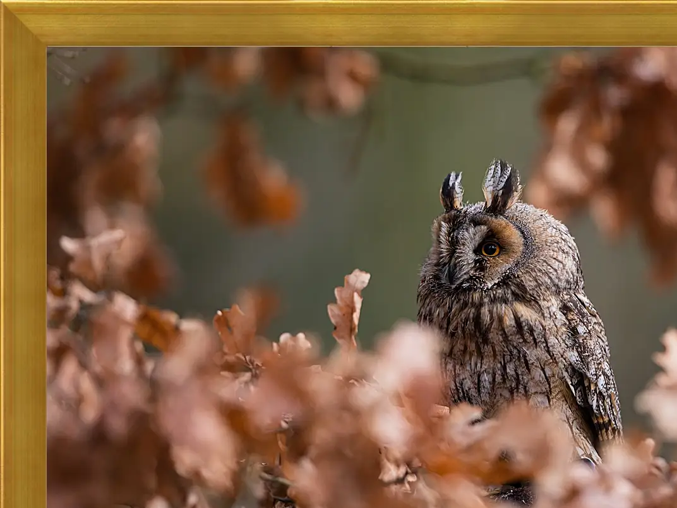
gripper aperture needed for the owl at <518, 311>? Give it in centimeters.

10.7

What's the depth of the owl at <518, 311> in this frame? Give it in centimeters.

75.6

